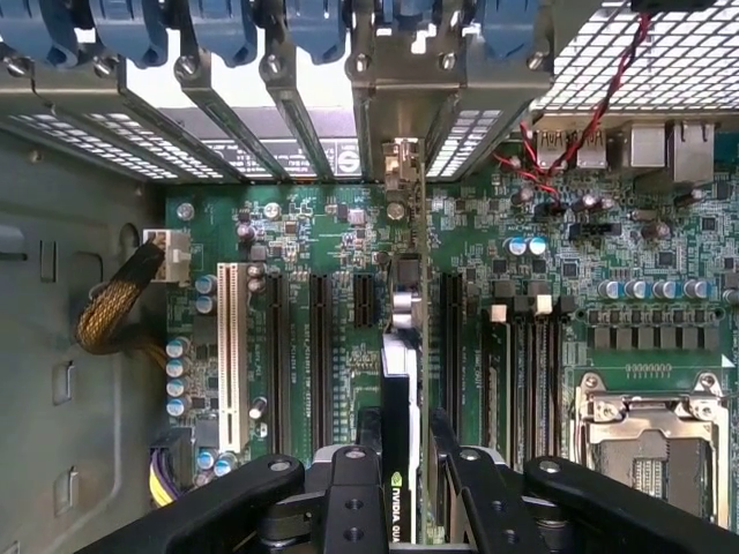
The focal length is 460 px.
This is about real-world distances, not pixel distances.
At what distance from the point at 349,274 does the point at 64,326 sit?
4.50 inches

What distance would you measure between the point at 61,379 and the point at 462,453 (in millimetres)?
137

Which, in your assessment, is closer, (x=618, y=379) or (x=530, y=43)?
(x=530, y=43)

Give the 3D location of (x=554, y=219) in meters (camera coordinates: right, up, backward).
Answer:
(0.087, 0.029, -0.214)

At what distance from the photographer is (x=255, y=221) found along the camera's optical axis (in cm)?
21.4

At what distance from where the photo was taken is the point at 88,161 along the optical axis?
0.165 meters

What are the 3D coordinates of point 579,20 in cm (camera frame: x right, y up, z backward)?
(5.1, 6.4, -11.0)

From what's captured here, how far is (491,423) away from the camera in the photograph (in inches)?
8.50

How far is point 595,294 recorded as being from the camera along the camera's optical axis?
0.215 m

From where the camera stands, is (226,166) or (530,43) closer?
(530,43)

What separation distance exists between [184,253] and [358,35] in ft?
0.454

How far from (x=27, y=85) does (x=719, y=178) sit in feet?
0.885

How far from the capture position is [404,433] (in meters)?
0.153

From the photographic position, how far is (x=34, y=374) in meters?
0.144

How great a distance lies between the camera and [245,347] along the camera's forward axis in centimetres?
21.2

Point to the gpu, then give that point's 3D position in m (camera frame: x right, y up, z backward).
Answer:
(398,369), at (0.010, -0.029, -0.152)

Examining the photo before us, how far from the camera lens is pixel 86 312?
0.490ft

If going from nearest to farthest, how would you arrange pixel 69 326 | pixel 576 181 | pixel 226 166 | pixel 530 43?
pixel 530 43
pixel 69 326
pixel 226 166
pixel 576 181
